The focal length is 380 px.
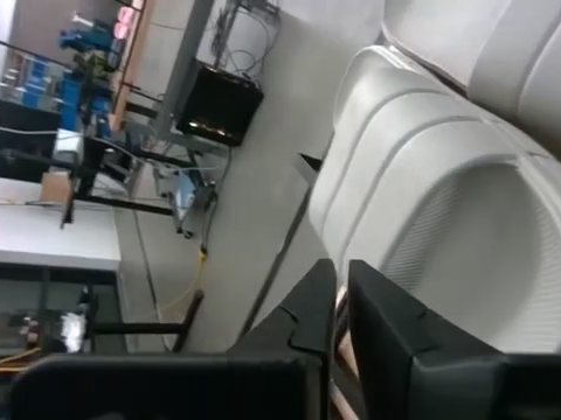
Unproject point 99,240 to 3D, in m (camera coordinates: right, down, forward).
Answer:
(-2.035, 0.353, 4.458)

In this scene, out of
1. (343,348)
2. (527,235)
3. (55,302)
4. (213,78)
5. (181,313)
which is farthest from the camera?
(55,302)

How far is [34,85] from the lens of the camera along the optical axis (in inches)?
143.40

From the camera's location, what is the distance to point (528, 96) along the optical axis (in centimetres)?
15.1

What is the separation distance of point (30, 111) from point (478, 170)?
9.539 feet

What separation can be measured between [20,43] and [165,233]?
210.5 cm

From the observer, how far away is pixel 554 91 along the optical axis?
14.1 cm

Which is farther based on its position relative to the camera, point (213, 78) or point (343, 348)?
point (213, 78)

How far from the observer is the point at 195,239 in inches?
132.06

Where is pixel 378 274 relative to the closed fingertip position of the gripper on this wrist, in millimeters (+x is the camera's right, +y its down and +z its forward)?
(4, -4, -17)

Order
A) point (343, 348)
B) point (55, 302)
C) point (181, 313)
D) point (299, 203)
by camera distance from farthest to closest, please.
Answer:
1. point (55, 302)
2. point (181, 313)
3. point (299, 203)
4. point (343, 348)

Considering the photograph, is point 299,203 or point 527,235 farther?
point 299,203

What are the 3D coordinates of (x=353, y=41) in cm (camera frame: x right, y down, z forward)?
(39.1, -90.0, 199.6)

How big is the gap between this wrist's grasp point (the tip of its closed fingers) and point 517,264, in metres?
0.06

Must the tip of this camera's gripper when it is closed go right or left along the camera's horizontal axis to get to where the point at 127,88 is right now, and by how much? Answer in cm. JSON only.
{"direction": "left", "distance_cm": 95.6}

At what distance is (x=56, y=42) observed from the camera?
3.60 metres

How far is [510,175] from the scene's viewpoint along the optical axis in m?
0.12

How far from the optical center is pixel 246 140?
9.457ft

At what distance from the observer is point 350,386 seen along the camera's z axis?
43.6 centimetres

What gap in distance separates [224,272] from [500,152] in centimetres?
274.8

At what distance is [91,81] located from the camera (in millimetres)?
2725

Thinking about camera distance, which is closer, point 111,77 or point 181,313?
point 111,77

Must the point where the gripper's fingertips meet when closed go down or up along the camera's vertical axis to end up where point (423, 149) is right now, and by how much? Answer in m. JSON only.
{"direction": "up", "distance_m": 0.043}

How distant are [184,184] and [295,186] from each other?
1.45 meters

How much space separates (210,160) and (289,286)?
1.52 metres

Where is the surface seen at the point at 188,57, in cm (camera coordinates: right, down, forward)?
(-62.2, -104.4, 265.7)

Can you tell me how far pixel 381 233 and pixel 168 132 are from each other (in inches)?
112.69
